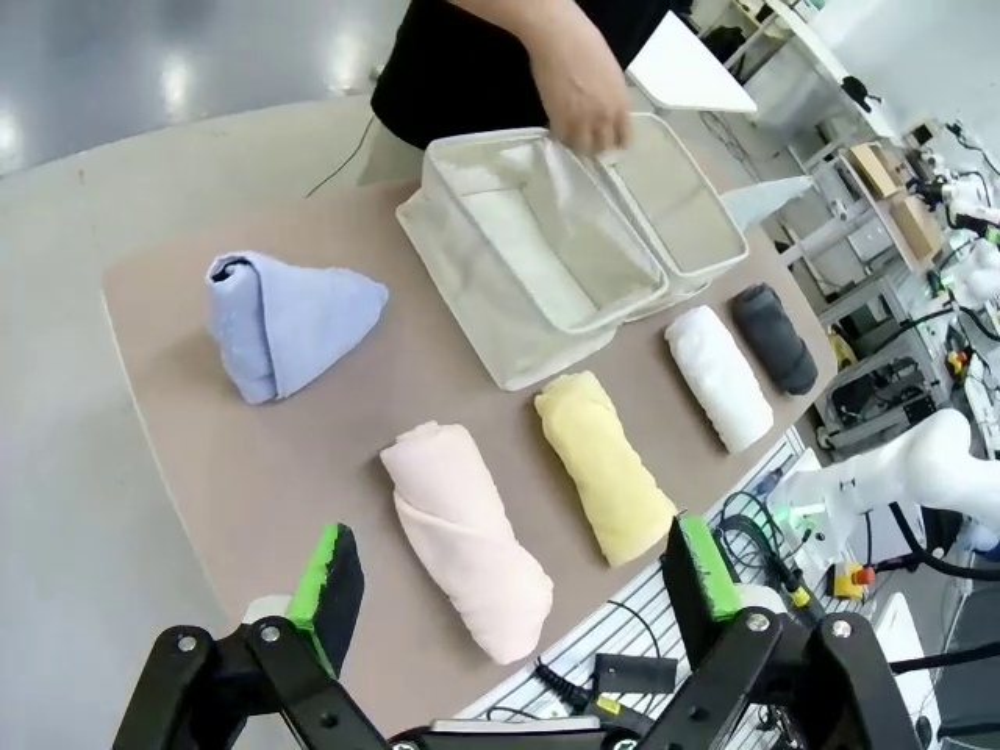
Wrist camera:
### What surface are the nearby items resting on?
They are resting on a brown tabletop with rounded corners.

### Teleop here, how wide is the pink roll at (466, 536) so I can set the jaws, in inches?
3.6 inches.

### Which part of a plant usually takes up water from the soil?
The roots

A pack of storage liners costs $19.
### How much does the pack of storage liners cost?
$19

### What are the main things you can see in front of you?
Rolled and folded cloths, open fabric bins, a person's hand

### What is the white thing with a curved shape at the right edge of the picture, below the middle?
Part of a white robot arm

